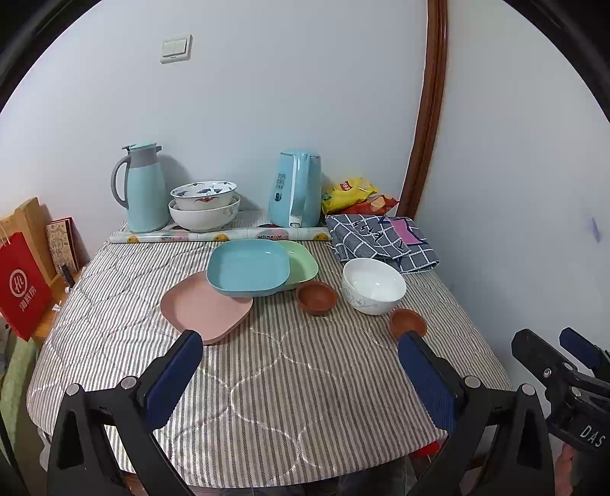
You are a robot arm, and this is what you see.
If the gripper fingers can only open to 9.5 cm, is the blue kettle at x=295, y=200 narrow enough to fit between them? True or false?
False
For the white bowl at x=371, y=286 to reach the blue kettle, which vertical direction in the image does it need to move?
Up
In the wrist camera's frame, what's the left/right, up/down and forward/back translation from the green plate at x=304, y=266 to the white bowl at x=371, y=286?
Right by 13.2 cm, down by 4.0 cm and back by 5.3 cm
